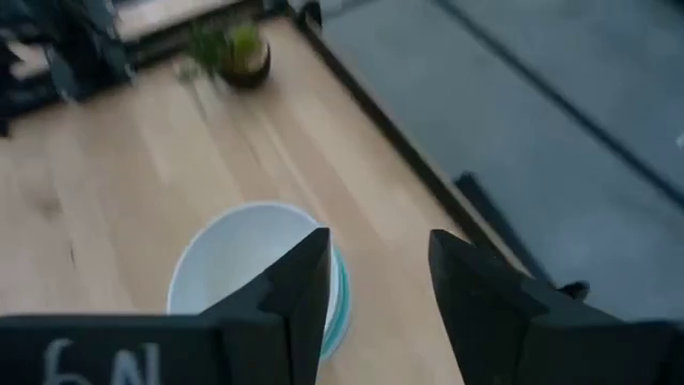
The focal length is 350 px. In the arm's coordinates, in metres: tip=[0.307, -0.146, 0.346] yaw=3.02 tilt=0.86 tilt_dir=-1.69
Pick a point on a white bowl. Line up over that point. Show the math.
White bowl: pixel (260, 229)
Going straight down, the gripper lands at: (350, 346)
Offset right in the picture ≈ -0.095 m
Offset up in the picture ≈ 0.100 m
Picture right, in the arm's axes = (cos(yaw), sin(yaw)) = (cos(3.02), sin(3.02)) = (-0.993, 0.121)
Picture up, in the arm's axes = (-sin(yaw), cos(yaw)) = (-0.121, -0.993)
Move = offset right · picture right + offset up · picture up = -0.095 · (-0.993, 0.121) + 0.100 · (-0.121, -0.993) = (0.082, -0.111) m
Target = tip + move = (0.307, -0.146) + (0.082, -0.111) = (0.389, -0.257) m
Distance to move = √(0.082² + (-0.111)²) = 0.138 m
Lined up before the move (within 0.02 m)? 0.138 ≥ 0.02, so no
